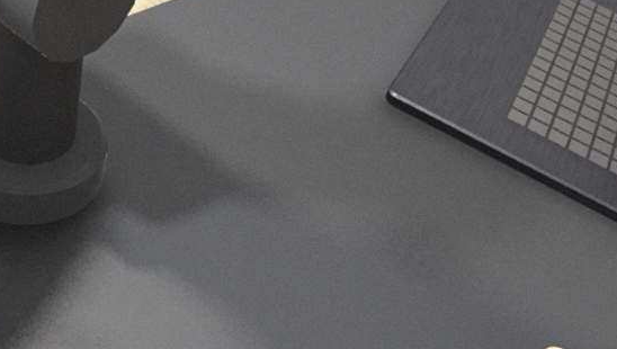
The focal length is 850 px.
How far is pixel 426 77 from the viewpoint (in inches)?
28.36

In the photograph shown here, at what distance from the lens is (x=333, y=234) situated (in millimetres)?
583

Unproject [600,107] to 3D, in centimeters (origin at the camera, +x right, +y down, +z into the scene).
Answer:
(26.3, -6.0, 76.0)

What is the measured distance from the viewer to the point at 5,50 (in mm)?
450

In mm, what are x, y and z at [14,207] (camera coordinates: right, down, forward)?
(-173, 20, 504)

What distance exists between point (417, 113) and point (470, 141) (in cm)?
4.9

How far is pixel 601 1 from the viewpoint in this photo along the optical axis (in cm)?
90.3

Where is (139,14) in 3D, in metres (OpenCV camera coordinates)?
(-0.136, -0.129, 0.693)

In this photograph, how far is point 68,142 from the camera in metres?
0.52

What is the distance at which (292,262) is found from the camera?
21.90 inches

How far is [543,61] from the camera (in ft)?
2.58

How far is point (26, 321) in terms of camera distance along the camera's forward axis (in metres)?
0.48

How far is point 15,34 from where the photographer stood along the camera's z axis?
0.44m
